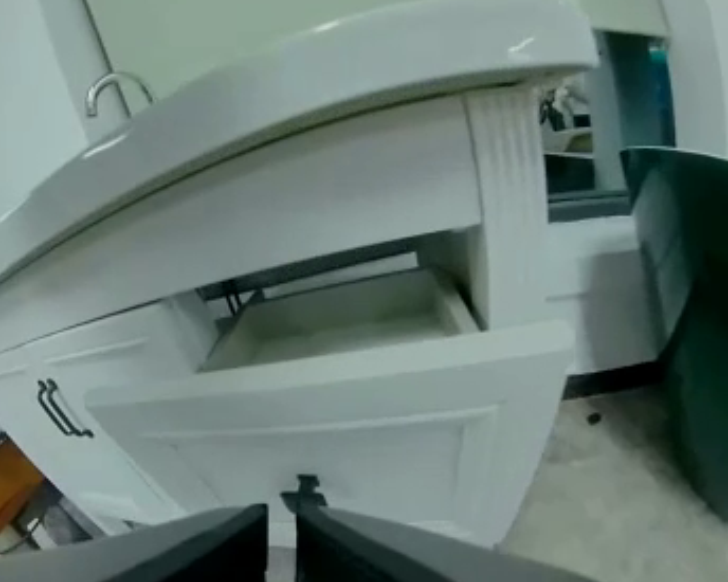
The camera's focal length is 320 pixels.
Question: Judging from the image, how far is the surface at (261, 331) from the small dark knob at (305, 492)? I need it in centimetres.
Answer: 24.2 cm

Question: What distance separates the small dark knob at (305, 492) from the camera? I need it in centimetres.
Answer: 18.3 cm

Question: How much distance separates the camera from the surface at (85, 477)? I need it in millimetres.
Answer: 423 mm

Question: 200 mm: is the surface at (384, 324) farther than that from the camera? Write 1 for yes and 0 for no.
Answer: 1

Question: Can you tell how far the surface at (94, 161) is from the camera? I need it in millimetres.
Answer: 176 mm

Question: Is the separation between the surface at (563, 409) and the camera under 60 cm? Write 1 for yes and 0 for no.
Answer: 0

